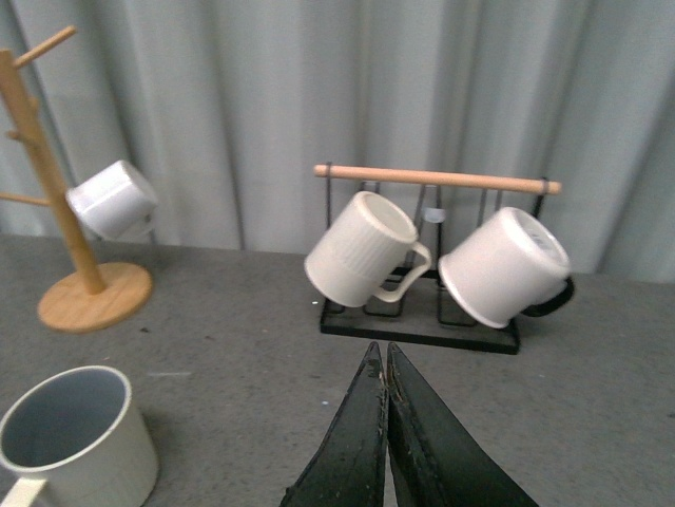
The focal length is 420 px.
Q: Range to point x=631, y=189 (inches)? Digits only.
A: 21.4
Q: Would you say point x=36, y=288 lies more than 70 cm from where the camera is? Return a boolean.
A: false
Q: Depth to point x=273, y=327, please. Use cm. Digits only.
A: 49.6
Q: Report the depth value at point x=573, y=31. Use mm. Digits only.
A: 463
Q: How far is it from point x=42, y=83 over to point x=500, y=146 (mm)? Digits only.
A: 566
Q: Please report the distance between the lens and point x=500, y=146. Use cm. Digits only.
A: 52.9
